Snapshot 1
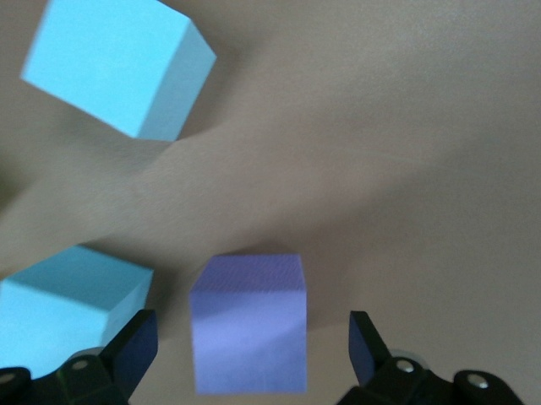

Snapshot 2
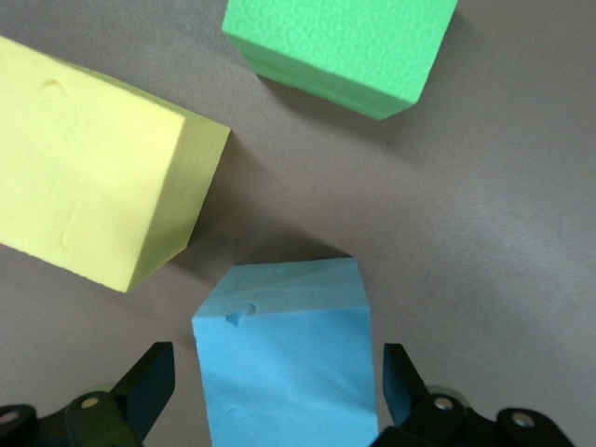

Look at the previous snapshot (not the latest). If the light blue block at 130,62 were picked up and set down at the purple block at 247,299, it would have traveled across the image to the right.
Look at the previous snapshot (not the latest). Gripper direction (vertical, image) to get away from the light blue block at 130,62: down.
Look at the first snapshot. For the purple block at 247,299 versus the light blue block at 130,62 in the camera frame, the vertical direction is down.
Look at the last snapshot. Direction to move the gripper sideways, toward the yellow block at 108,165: left.
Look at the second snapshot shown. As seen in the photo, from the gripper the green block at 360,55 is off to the right.
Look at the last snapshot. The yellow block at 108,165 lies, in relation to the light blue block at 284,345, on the left side of it in the image.
